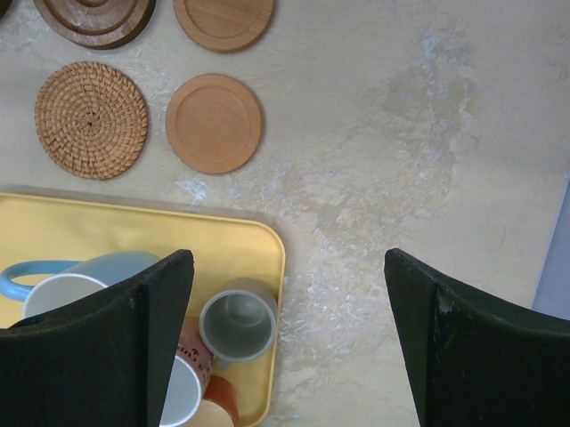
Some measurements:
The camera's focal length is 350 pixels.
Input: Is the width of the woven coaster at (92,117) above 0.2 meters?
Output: Nope.
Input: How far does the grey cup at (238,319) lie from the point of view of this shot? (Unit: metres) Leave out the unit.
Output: 0.346
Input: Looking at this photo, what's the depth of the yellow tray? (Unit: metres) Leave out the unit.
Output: 0.345
